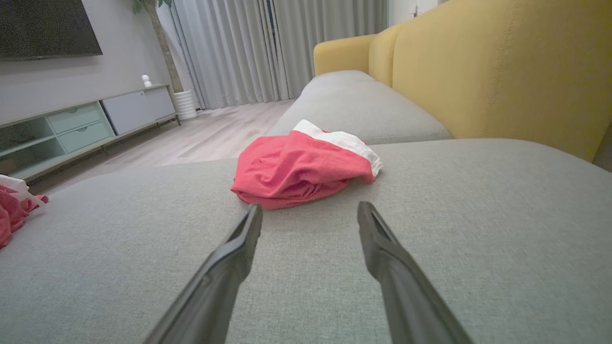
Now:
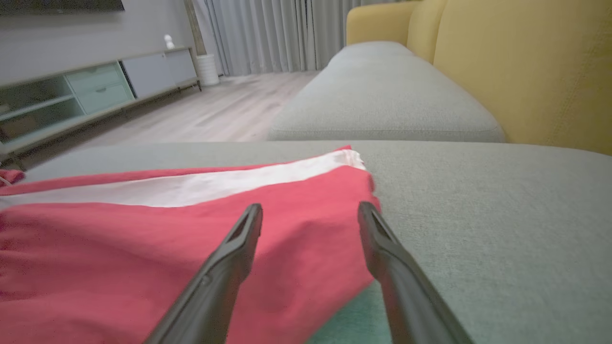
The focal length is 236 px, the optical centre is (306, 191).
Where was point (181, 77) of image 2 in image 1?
[160, 113]
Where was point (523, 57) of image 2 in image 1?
[455, 75]
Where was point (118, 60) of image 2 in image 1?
[98, 100]
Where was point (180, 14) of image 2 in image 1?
[155, 55]
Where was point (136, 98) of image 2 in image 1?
[117, 135]
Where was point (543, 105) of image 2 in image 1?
[474, 110]
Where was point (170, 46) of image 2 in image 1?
[147, 84]
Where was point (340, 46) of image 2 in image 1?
[309, 76]
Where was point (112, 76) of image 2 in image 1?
[92, 115]
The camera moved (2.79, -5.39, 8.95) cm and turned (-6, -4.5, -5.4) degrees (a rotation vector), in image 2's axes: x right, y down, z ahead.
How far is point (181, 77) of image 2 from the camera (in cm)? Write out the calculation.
In image 1: (160, 113)
Lens distortion: small
Without the rotation = (160, 113) rotated by (6, 4.5, 5.4) degrees = (188, 76)
Disparity in x = 188 - 181 = 7 px, too small to triangulate
Depth by eye ≈ 252.1 cm
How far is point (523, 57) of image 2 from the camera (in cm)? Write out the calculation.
In image 1: (455, 75)
Lens distortion: too large to triangulate
Depth by eye ≈ 47.3 cm
